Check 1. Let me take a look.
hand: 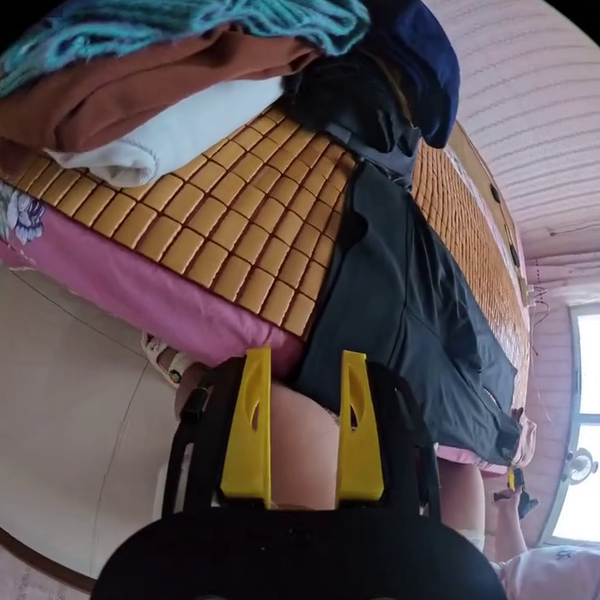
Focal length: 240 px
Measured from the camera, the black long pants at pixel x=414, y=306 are 12.6in away.
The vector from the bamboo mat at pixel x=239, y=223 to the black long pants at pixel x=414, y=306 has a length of 10.1in.
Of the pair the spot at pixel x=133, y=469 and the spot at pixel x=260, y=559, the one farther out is the spot at pixel x=133, y=469.
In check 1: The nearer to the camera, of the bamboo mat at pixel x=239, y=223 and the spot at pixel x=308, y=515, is the spot at pixel x=308, y=515.
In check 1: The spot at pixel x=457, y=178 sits 27.4in from the camera.
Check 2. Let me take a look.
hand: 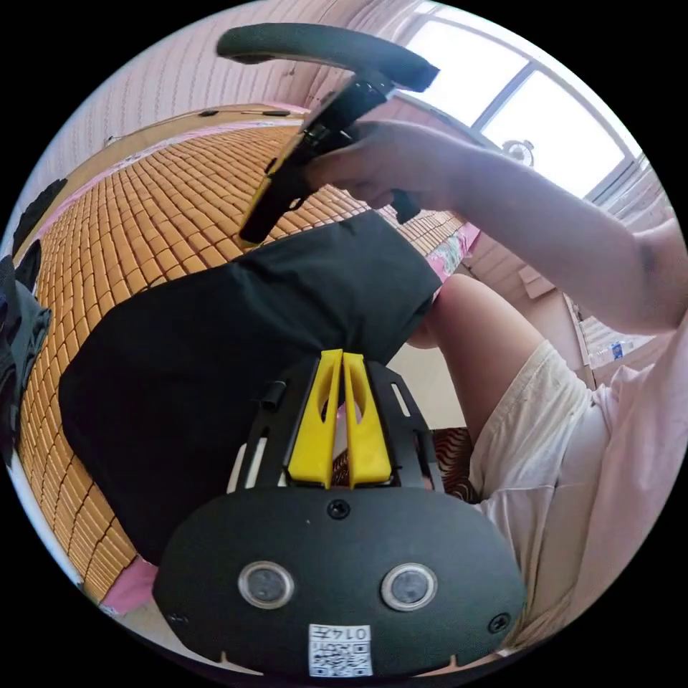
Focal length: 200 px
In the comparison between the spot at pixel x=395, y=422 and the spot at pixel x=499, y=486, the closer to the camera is the spot at pixel x=395, y=422.
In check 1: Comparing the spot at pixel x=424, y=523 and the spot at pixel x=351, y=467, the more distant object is the spot at pixel x=351, y=467.
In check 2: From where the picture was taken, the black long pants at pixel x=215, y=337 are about 6.7in away.
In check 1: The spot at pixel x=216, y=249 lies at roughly 8.2in from the camera.
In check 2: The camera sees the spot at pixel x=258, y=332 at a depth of 7.4in.
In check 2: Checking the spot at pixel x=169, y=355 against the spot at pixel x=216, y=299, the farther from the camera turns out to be the spot at pixel x=216, y=299.
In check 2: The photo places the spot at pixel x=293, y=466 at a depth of 2.4in.
